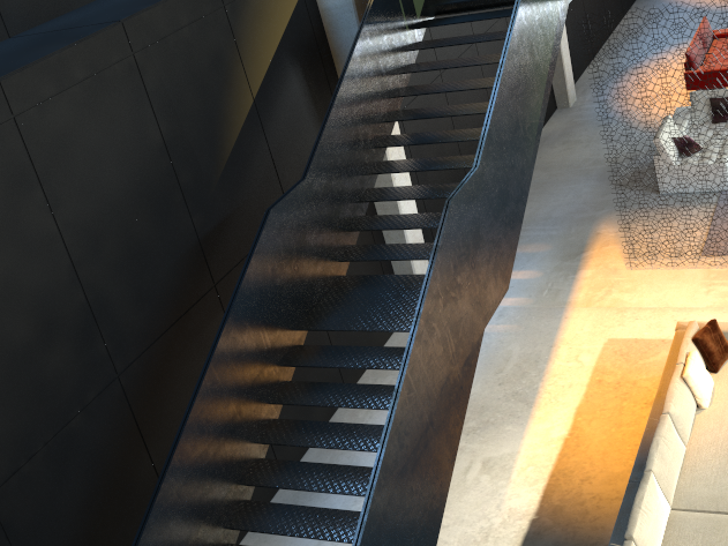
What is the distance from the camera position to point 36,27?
938 centimetres

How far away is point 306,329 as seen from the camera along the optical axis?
9154 millimetres

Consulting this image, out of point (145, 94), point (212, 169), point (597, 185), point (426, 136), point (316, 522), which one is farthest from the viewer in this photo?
point (597, 185)

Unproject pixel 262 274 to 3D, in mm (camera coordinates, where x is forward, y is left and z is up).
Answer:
(8764, 853, 3)

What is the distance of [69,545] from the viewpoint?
8.19m

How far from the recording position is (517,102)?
364 inches

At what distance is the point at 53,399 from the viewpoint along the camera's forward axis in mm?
8006

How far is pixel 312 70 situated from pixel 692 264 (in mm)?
5098

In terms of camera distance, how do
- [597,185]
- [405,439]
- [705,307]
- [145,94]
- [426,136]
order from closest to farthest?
[405,439], [145,94], [426,136], [705,307], [597,185]

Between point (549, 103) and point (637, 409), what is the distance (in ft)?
28.9

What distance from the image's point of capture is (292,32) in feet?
35.0

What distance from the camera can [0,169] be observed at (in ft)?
24.6

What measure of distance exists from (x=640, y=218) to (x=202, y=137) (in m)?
6.57

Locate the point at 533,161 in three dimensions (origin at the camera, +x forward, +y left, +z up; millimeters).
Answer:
(9586, -1625, 1065)

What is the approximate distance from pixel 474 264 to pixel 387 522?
2.27 m

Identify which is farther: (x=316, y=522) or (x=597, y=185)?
(x=597, y=185)

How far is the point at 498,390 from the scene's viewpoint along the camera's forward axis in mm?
10924

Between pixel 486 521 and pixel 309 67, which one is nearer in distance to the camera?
pixel 486 521

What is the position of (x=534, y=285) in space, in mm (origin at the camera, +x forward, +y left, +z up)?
(12641, -2129, -156)

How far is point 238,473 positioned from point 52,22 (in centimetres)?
442

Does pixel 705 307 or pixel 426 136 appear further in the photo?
pixel 705 307

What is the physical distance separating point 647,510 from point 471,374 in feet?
5.48

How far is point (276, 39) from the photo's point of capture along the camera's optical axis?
34.2 ft
